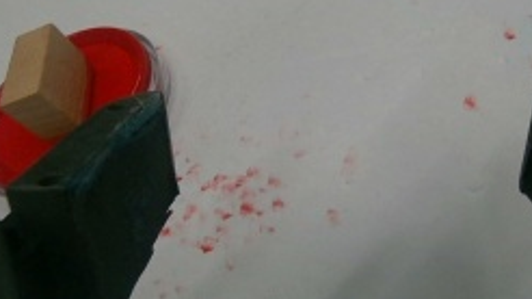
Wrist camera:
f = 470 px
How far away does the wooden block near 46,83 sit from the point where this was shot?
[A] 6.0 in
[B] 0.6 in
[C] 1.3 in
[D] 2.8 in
A
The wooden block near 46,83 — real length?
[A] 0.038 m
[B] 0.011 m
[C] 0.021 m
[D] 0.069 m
A
